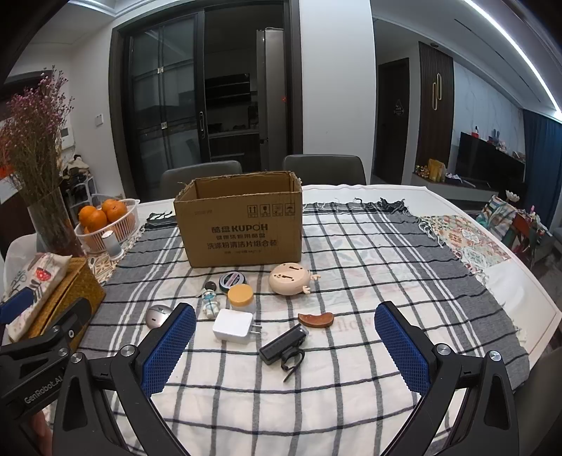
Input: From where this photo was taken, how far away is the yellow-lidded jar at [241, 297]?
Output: I'd estimate 31.1 centimetres.
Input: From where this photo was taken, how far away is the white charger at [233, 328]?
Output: I'd estimate 28.1 centimetres.
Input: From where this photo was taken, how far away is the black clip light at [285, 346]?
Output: I'd estimate 25.4 centimetres.
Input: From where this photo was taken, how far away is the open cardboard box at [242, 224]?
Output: I'd estimate 37.1 centimetres.
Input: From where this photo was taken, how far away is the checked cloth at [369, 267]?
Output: I'd estimate 41.4 centimetres.
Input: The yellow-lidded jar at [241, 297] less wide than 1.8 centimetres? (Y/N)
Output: N
